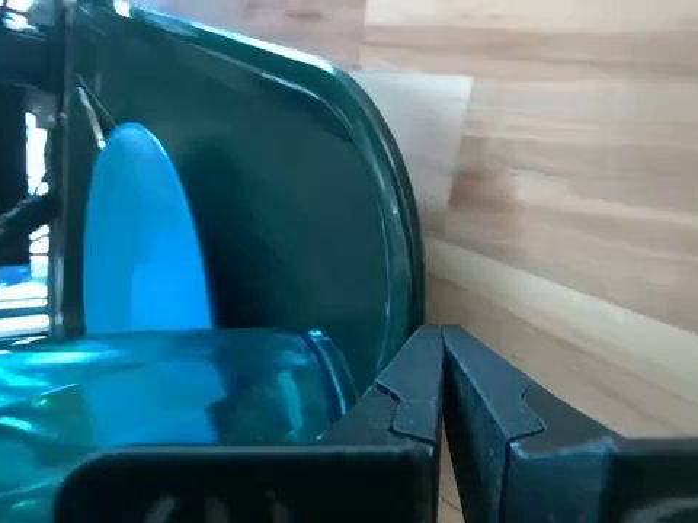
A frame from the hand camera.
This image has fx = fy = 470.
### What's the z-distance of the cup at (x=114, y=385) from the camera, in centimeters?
12 cm

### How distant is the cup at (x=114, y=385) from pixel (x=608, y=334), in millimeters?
116 mm

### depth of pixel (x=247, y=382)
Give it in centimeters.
14 cm

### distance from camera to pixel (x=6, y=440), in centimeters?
11 cm

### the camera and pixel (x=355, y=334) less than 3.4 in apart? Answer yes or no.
No

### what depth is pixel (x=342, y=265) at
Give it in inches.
6 in

